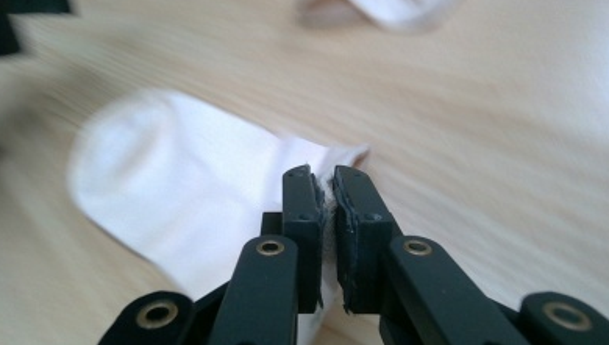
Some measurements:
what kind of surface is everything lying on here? It's a light surface with a wood grain.
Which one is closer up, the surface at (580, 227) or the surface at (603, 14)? the surface at (580, 227)
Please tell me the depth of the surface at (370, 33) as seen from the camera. roughly 20 cm
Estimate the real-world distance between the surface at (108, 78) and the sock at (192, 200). roughly 14 cm
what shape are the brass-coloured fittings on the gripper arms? Round, ring-shaped
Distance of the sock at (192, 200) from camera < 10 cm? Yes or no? no
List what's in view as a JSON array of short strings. ["black gripper", "white sock-like cloth", "another pale cloth item at the top edge", "dark object at the top left", "light wood-grain surface"]
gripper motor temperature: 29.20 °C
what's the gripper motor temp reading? 29.20 °C
